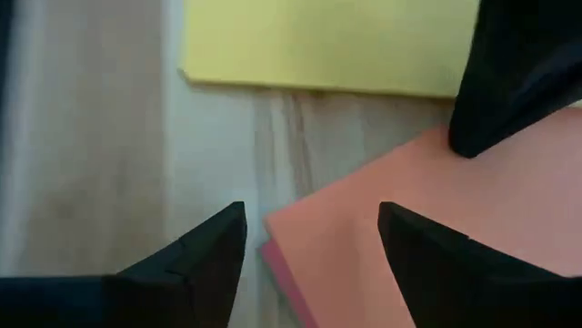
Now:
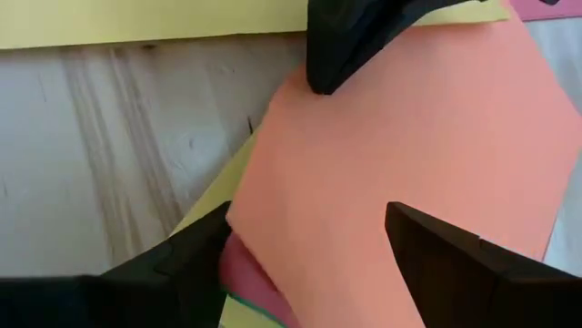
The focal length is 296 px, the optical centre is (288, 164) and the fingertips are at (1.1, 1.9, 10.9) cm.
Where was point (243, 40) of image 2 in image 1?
[392, 99]
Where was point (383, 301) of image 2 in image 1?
out of view
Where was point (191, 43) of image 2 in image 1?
[352, 95]
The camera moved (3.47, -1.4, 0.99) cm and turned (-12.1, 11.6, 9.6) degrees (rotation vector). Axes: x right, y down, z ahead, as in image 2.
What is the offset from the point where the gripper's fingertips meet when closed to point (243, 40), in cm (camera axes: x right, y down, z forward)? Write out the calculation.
In image 1: (392, 99)
Lens distortion: small
With the camera's turn undone = (392, 99) rotated by (12.1, -11.6, -9.6) degrees = (316, 22)
Disparity in x = 316 - 243 = 73 px
Pixels from centre = 316 - 288 = 28 px
Depth = (focal length * move right - pixels from centre * move ahead) / disparity = (296 * 3.47 - 28 * 0.99) / 73 = (1027.12 - 27.72) / 73 = 999.4 / 73 = 13.7 cm
Right of the camera = (x - centre x) * depth / focal length = (243 - 288) * 13.7 / 296 = -2.1 cm
Down from the camera = (y - centre y) * depth / focal length = (40 - 164) * 13.7 / 296 = -5.7 cm
From the fingertips = (right, down, depth) - fingertips = (-2.1, -5.7, 13.7) - (1.1, 1.9, 10.9) = (-3.2, -7.6, 2.8) cm
Is that point where the fingertips would close? no
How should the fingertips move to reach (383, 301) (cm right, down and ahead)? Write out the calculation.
In image 1: out of view, so can't triangulate
Depth by eye ≈ 14.1 cm
Right of the camera = (x - centre x) * depth / focal length = (383 - 288) * 14.1 / 296 = 4.5 cm
Down from the camera = (y - centre y) * depth / focal length = (301 - 164) * 14.1 / 296 = 6.5 cm
From the fingertips = (right, down, depth) - fingertips = (4.5, 6.5, 14.1) - (1.1, 1.9, 10.9) = (3.4, 4.6, 3.2) cm
Is that point where the fingertips would close? no
